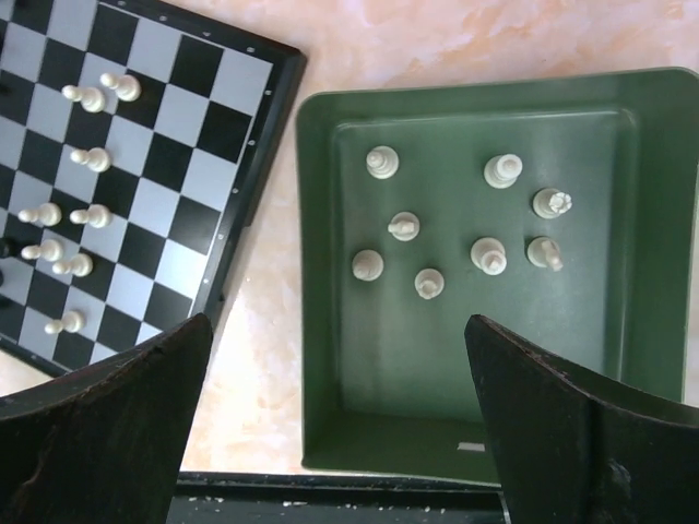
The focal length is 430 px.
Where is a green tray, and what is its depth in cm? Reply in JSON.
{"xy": [609, 139], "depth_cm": 23.6}
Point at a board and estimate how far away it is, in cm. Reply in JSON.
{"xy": [190, 146], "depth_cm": 27.3}
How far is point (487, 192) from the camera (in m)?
0.254
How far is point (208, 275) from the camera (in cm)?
28.3
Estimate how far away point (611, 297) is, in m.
0.245
